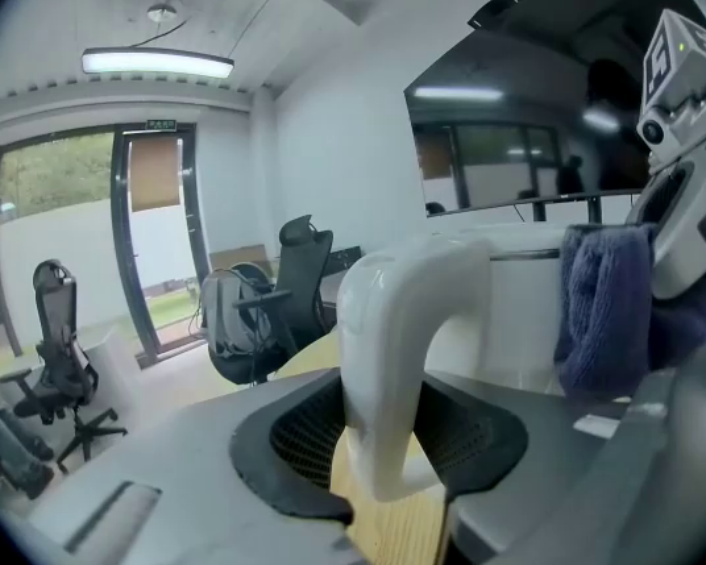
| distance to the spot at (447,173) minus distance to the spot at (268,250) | -144.9 centimeters |
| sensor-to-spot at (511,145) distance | 44.4 centimeters |
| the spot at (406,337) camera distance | 6.8 centimeters |
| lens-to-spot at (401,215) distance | 120.7 centimeters |
